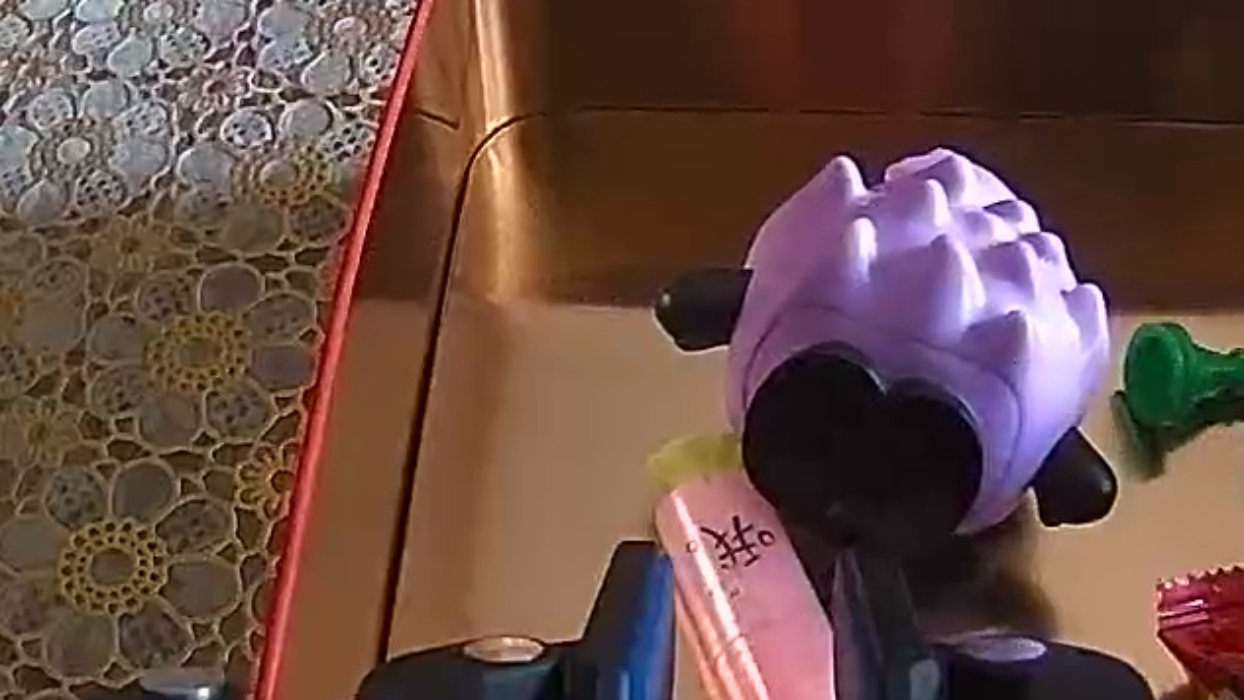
**If the robot picked up the purple spiky toy and carried it over to the pink tube, would it move up or down in the image?
(A) up
(B) down**
B

**From the camera's view, to reach the pink tube, which way must the purple spiky toy travel horizontally?
(A) left
(B) right**
A

**Given a maximum jaw aperture of 22 mm, is the purple spiky toy narrow enough to be grasped between the jaws?
(A) No
(B) Yes**
A

